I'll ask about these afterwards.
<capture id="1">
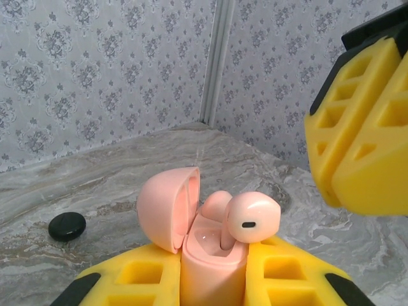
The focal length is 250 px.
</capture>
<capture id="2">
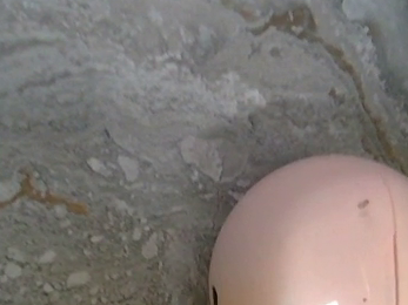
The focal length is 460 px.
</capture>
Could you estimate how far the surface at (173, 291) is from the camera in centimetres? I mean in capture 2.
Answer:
It's about 9.7 cm away.
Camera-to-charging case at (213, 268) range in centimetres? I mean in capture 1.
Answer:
About 6.7 cm from the camera.
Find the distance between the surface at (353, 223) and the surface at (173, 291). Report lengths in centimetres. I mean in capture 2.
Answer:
Estimated: 3.9 cm.
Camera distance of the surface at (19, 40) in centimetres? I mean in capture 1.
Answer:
Close to 42.3 cm.
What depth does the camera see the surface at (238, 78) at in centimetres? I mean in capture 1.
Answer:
82.8 cm from the camera.
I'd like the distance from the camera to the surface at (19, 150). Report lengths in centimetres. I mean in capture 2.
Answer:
Its depth is about 8.2 cm.
